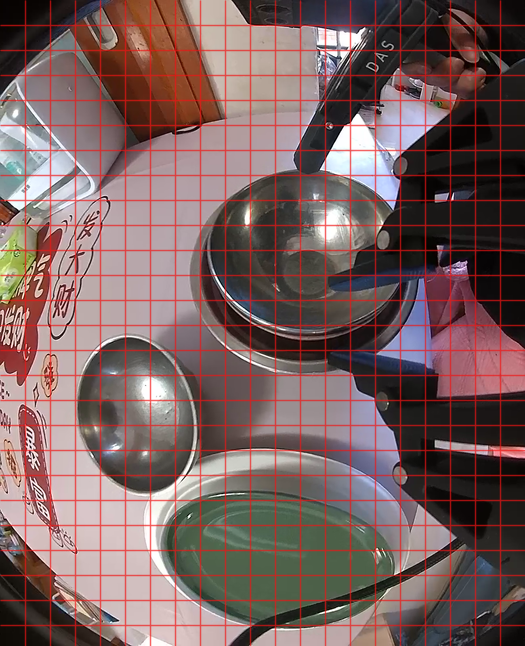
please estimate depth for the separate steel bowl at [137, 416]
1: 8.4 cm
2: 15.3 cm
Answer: 2
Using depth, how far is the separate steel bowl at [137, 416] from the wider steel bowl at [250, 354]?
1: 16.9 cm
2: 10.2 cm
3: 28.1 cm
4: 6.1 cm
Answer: 2
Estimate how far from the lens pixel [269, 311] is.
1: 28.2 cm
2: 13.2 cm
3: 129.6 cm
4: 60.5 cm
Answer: 2
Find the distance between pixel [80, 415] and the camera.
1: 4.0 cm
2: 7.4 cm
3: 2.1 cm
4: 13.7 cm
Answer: 4
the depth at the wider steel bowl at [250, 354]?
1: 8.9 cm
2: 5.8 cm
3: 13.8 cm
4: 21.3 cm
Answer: 3
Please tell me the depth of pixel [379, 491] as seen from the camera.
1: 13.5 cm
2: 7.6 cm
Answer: 1
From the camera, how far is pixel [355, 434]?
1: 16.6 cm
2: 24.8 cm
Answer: 1
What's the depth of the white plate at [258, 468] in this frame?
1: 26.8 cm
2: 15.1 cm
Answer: 2
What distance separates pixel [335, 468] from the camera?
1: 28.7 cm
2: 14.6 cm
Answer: 2
